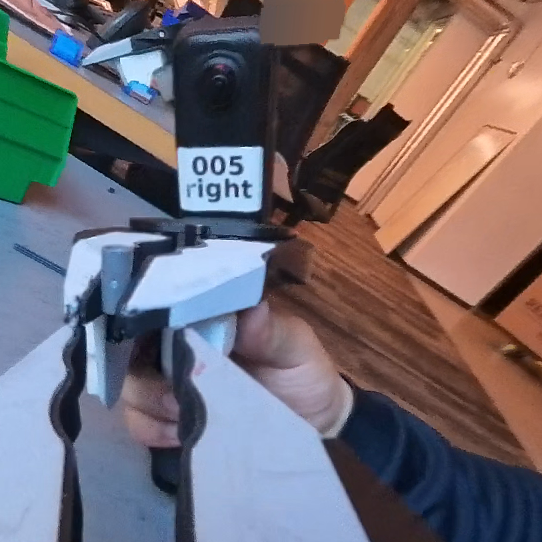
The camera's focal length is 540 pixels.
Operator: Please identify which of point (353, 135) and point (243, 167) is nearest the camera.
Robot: Point (243, 167).
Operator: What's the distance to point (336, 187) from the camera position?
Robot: 3.39 metres.
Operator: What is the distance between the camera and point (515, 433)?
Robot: 3.60 metres.
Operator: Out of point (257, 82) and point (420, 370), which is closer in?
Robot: Point (257, 82).
